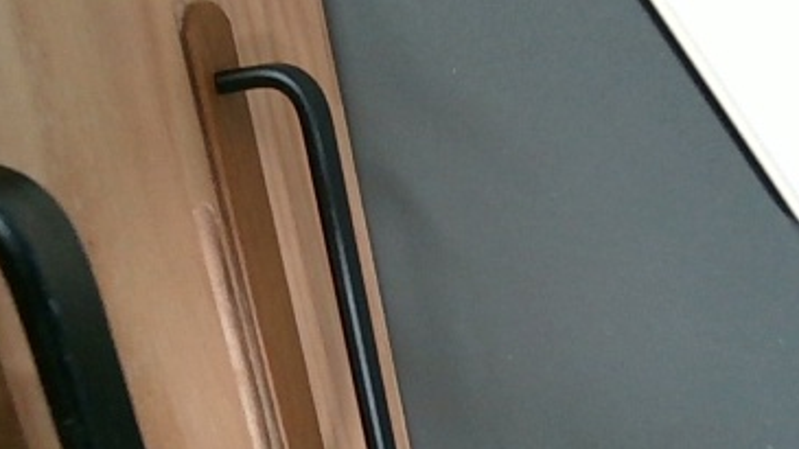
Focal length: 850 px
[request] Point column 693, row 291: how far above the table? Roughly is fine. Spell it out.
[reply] Zero millimetres.
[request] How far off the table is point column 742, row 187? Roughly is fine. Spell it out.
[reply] Zero millimetres.
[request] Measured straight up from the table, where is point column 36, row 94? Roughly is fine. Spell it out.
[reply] Two hundred twenty-four millimetres.
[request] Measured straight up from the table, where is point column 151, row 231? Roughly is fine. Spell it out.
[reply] One hundred ninety-two millimetres.
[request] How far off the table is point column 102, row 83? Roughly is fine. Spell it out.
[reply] One hundred ninety-seven millimetres.
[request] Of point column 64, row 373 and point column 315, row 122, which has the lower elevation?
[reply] Point column 315, row 122.
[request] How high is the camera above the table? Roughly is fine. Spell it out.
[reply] Three hundred eighty-two millimetres.
